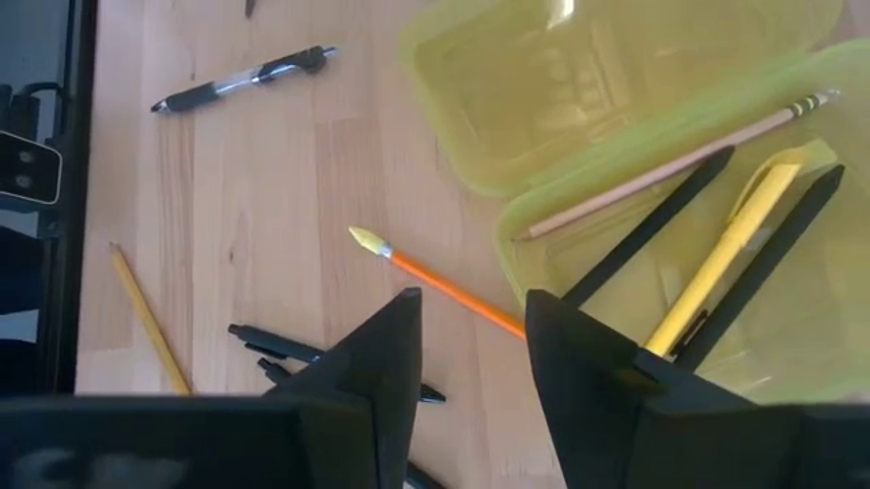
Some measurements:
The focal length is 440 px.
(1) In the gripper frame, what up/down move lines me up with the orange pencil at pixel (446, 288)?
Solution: down by 58 millimetres
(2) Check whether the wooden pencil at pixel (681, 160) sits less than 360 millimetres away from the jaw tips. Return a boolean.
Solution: true
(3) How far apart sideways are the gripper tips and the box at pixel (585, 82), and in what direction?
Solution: right by 82 millimetres
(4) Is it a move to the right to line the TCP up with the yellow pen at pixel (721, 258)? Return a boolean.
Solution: true
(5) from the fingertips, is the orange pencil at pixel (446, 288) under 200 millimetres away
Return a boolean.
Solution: true
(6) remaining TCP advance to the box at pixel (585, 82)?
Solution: roughly 190 millimetres
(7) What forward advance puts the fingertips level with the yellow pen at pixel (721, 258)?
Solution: roughly 112 millimetres
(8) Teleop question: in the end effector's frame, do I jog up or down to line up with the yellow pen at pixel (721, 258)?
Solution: down
